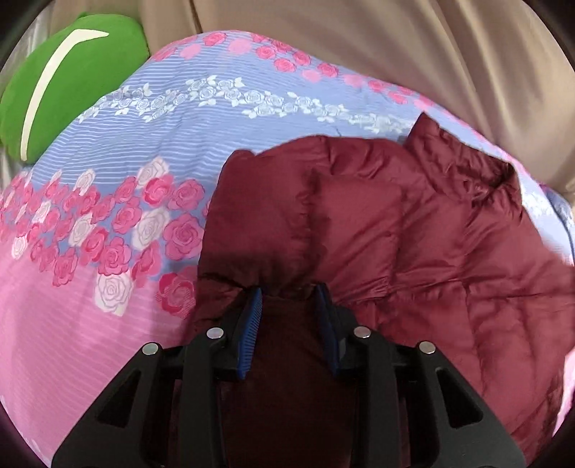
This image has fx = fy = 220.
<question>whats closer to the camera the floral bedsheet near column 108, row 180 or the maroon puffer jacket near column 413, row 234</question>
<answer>the maroon puffer jacket</answer>
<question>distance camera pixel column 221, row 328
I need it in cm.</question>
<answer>7.7 cm</answer>
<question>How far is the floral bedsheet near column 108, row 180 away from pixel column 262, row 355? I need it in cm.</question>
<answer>22.6 cm</answer>
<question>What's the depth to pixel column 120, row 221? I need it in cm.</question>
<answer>14.9 cm</answer>
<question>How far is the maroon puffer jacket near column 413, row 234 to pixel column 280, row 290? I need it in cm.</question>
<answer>10.2 cm</answer>
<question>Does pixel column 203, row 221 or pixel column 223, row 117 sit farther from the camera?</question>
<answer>pixel column 223, row 117</answer>
